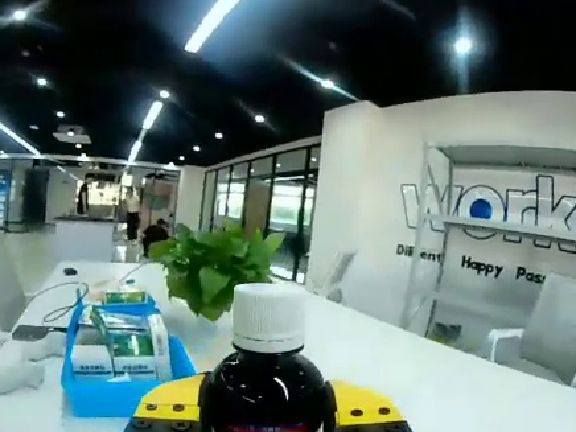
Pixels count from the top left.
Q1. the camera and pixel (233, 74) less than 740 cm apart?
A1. yes

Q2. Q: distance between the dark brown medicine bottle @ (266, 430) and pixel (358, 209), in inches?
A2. 121.0 in

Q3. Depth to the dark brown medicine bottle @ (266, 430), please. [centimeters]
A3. 7.3 cm

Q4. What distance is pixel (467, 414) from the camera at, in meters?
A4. 0.365 m

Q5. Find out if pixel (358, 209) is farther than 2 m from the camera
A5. yes

